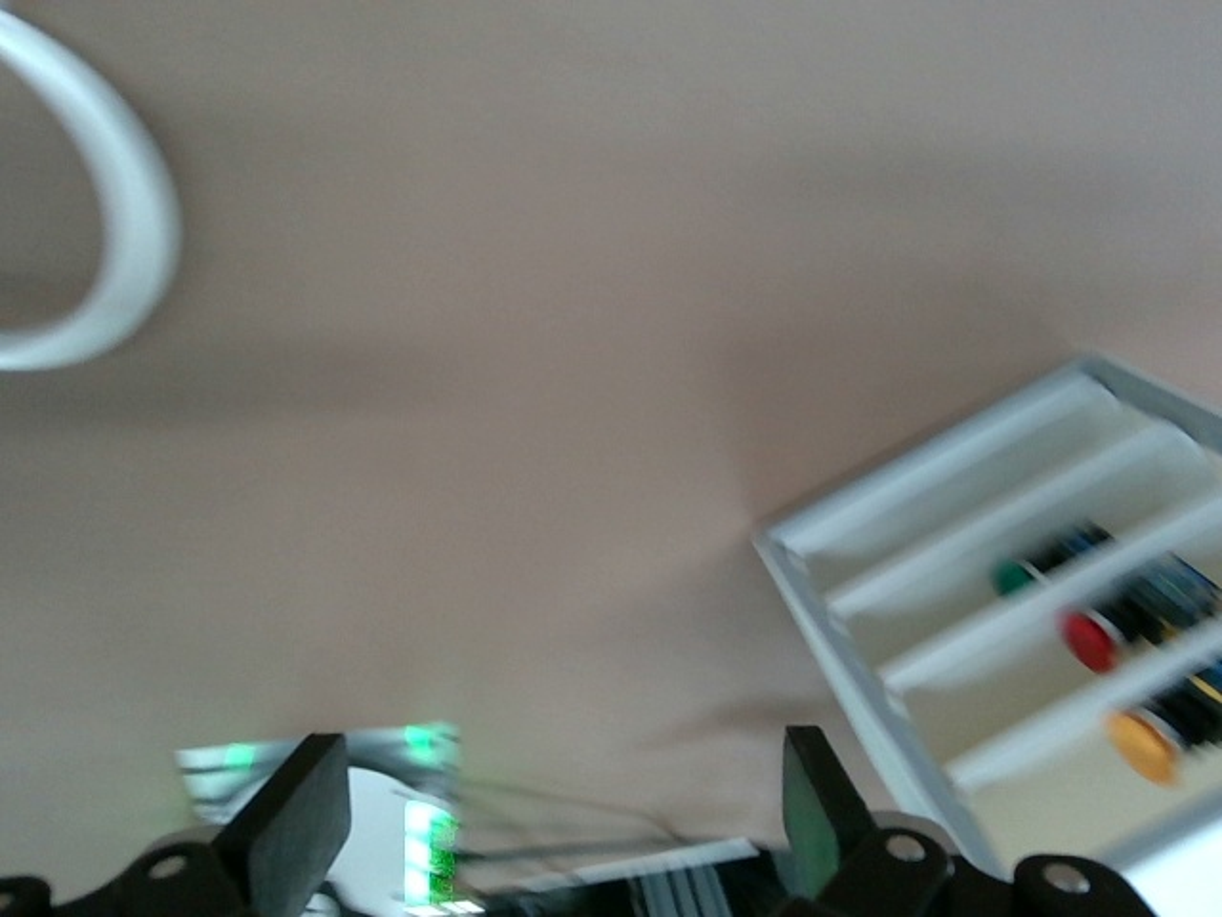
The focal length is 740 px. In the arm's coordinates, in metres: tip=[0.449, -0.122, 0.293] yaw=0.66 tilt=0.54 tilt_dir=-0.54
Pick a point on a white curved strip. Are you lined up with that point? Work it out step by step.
White curved strip: at (142, 228)
Where the gripper would land: (481, 287)
Error right in the picture: about -0.156 m
Error up in the picture: about 0.048 m
Picture right, in the arm's axes = (cos(yaw), sin(yaw)) = (cos(0.66), sin(0.66)) = (0.790, 0.613)
Picture up, in the arm's axes = (-sin(yaw), cos(yaw)) = (-0.613, 0.790)
Move = error right * picture right + error up * picture up = -0.156 * (0.790, 0.613) + 0.048 * (-0.613, 0.790) = (-0.153, -0.058) m
Goal = tip + move = (0.449, -0.122) + (-0.153, -0.058) = (0.296, -0.180) m
Length of the move = sqrt((-0.153)^2 + (-0.058)^2) = 0.164 m
Lined up (within 0.02 m)? 0.164 >= 0.02, so no
